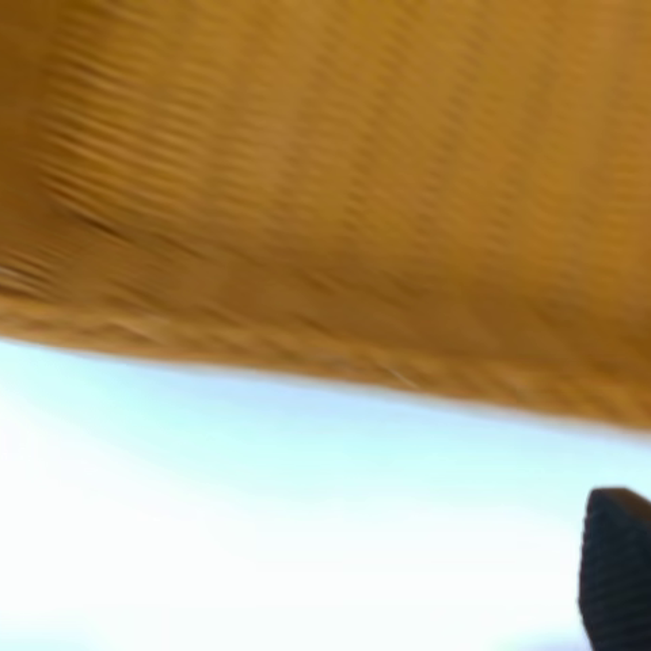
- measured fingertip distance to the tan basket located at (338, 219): 17.3 cm.
